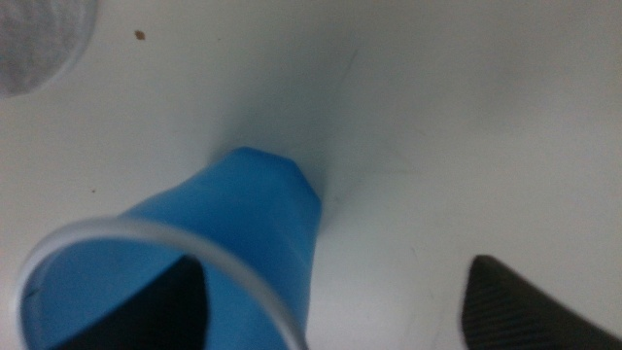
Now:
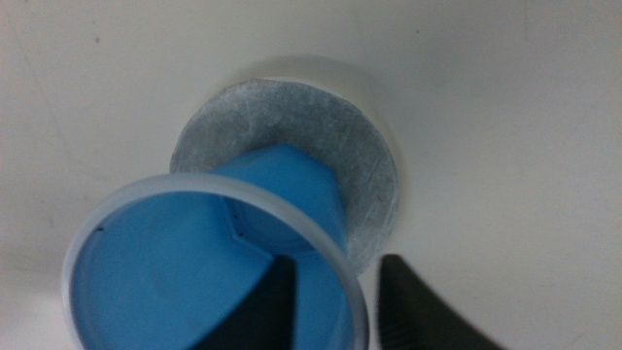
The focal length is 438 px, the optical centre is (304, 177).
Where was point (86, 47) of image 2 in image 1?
out of view
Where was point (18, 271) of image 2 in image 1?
out of view
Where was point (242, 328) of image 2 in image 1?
on the gripper
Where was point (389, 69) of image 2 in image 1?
out of view
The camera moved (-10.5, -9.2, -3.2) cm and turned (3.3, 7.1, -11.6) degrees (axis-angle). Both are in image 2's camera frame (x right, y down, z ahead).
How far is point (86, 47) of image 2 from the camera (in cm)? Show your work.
Same point in image 1: out of view, so can't triangulate
Depth by eye ≈ 16.7 cm
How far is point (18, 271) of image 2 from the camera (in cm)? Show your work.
Same point in image 1: out of view, so can't triangulate
Depth by eye ≈ 20.1 cm
